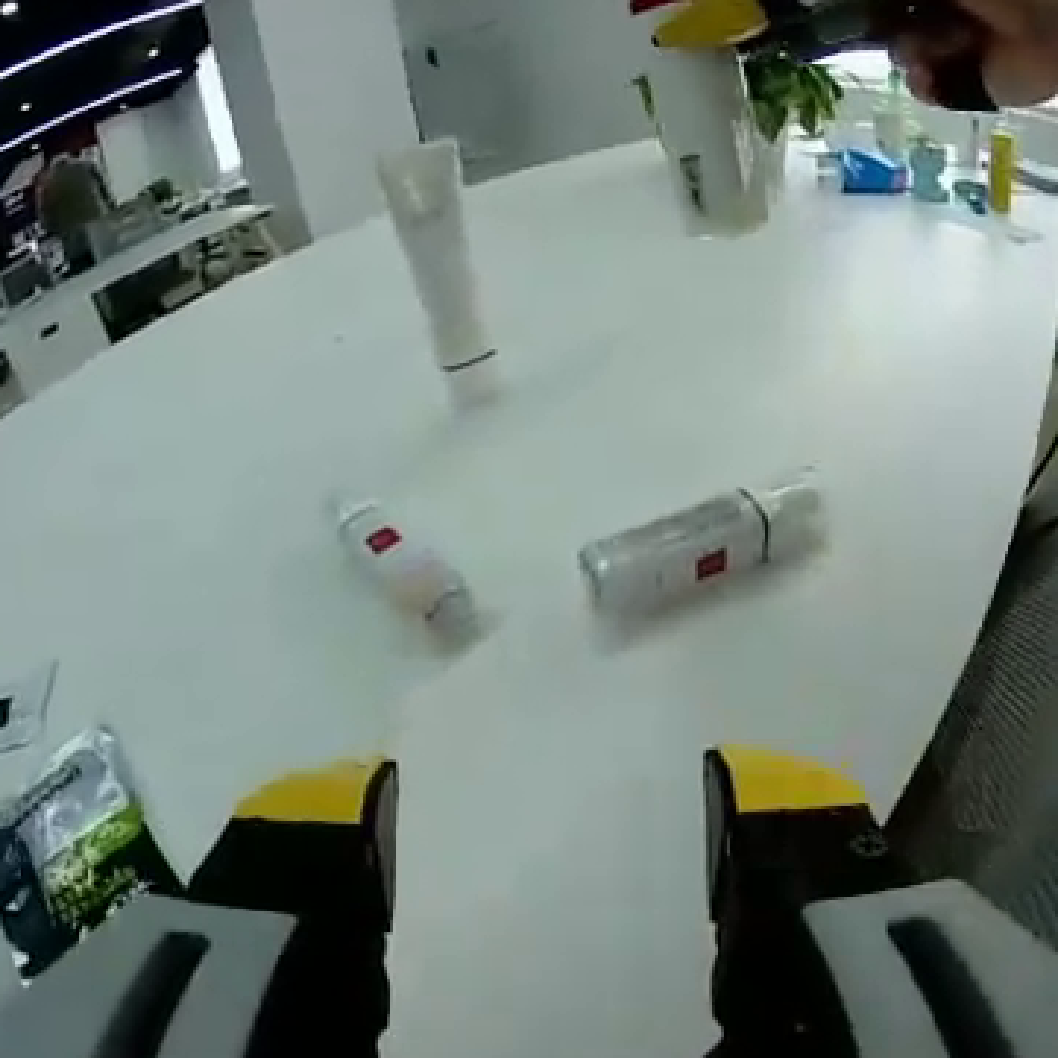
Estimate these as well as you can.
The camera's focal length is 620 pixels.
Question: Width of the small white bottle at pixel (640, 570) greater than 6 centimeters?
Answer: No

Question: How far does the green packet at pixel (74, 842) sit from the small white bottle at pixel (640, 570)? Reply in plain English.
Answer: That's roughly 29.9 centimeters.

